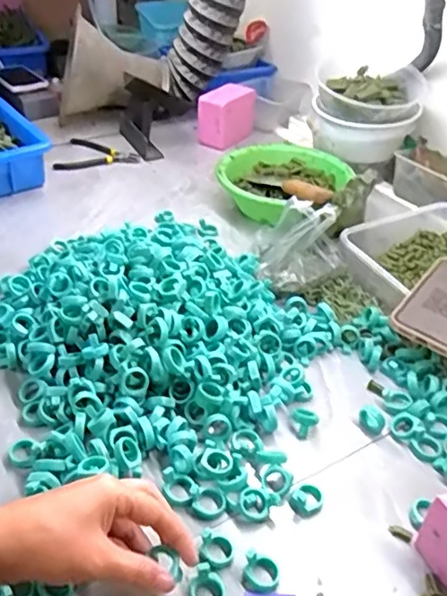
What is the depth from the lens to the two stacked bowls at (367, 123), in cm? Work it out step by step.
Opposite edges: (311, 105), (424, 105)
True span across the view ≈ 18.3 cm
Apparent span = 424 − 311 = 113 px
Focal length ≈ 570 px
Distance = focal length × true span ÷ apparent span = 570 × 18.3 ÷ 113 = 92.3 cm
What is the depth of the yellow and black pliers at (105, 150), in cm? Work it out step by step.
Opposite edges: (54, 163), (139, 163)
True span across the view ≈ 15.5 cm
Apparent span = 139 − 54 = 85 px
Distance = focal length × true span ÷ apparent span = 570 × 15.5 ÷ 85 = 103.9 cm
